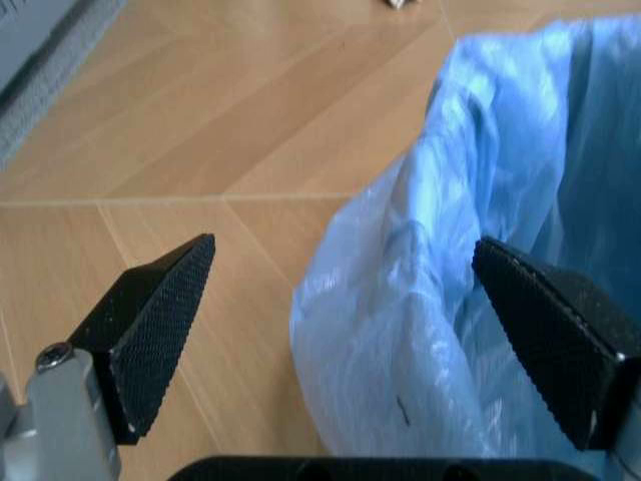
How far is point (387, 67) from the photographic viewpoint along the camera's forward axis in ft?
1.986

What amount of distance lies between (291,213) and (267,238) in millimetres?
44

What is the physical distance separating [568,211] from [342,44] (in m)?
0.566

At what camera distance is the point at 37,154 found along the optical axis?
56.5 cm

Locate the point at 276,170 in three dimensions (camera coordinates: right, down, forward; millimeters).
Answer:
(-62, -81, 495)

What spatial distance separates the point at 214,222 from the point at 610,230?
41.2 centimetres

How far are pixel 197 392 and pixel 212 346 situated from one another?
4.0 cm

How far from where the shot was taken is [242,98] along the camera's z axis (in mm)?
595

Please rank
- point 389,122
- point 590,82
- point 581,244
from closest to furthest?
point 590,82, point 581,244, point 389,122

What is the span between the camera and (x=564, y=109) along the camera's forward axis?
0.511 ft

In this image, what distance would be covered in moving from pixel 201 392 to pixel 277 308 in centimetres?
10.5

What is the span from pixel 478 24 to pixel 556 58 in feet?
2.000

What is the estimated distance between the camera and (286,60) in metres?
0.645

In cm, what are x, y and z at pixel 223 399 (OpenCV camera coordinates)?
(-9.7, 12.2, 33.6)

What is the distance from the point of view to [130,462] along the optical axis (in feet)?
1.020

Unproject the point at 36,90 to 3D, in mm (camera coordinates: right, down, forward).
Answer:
(-582, -234, 671)

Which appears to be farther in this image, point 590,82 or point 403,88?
point 403,88

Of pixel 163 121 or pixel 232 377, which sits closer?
pixel 232 377

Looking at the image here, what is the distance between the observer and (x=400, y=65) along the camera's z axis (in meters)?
0.604

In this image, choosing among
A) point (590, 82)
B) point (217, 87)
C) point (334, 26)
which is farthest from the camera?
point (334, 26)

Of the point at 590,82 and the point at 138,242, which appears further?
the point at 138,242

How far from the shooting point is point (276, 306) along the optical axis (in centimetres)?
38.4

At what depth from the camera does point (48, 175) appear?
0.534 meters
